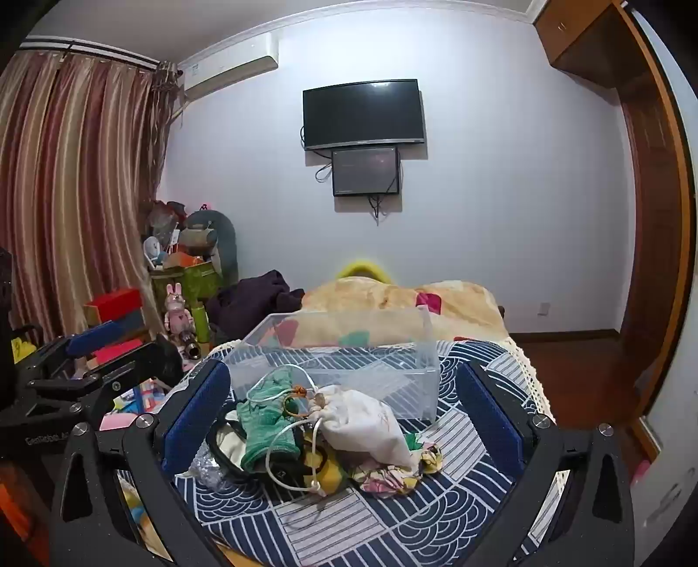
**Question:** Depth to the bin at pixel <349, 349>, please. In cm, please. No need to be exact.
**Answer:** ~44 cm

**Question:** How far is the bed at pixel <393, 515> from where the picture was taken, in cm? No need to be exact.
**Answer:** ~16 cm

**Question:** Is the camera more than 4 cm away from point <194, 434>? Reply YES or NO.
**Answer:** YES

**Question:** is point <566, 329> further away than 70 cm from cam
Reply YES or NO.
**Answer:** YES

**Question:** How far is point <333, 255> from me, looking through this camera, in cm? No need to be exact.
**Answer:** ~175 cm

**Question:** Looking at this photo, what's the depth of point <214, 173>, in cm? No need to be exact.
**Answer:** ~176 cm

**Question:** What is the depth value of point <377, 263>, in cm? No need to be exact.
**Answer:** ~170 cm

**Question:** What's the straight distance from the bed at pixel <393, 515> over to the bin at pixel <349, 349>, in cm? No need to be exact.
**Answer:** ~30 cm

